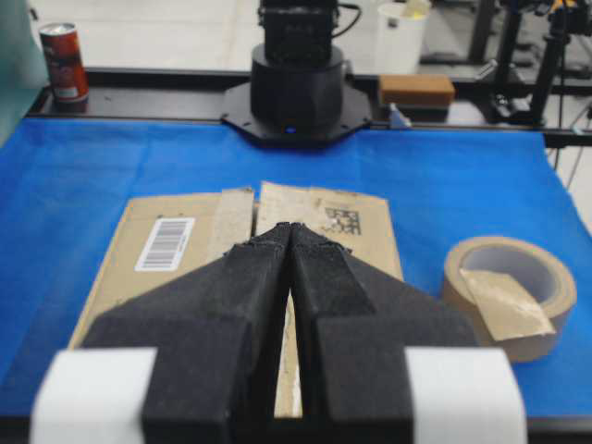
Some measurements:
<question>What margin of depth does the spot at pixel (x=308, y=130) have over the spot at pixel (x=215, y=215)? (Unit: millimeters) Tell me briefly.</question>
<answer>Around 323 mm, I think.</answer>
<question>Need depth of the spot at pixel (x=478, y=321) from the camera. (Unit: millimeters) Tell me briefly.</question>
<answer>About 452 mm.</answer>
<question>Find the distance between the spot at pixel (x=274, y=116) and the camera. (Unit: millimeters) Answer in a sentence.</question>
<answer>It's about 782 mm away.</answer>
<question>Could you figure out which of the spot at pixel (x=264, y=107) and the spot at pixel (x=574, y=326) is farther away? Tell me briefly.</question>
<answer>the spot at pixel (x=264, y=107)</answer>
<question>Depth of the spot at pixel (x=332, y=126) from the viewer? (Unit: millimeters) Tell me briefly.</question>
<answer>Approximately 783 mm.</answer>
